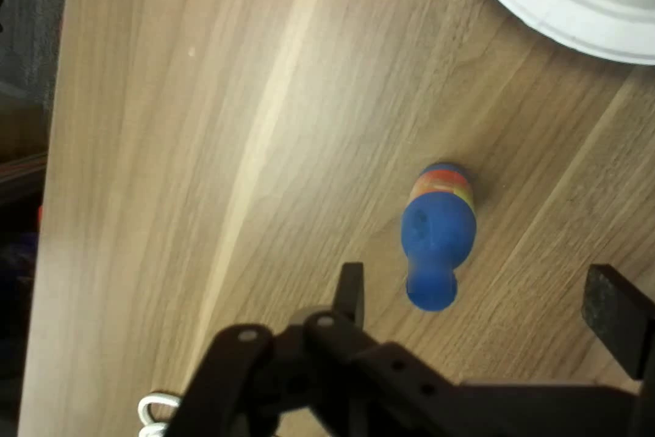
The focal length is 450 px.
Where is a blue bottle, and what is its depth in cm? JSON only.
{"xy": [438, 223], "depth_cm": 17.6}
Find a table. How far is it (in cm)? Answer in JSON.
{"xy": [293, 180], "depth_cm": 26.3}
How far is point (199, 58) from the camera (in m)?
0.24
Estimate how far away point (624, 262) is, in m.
0.25
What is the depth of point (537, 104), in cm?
22.6
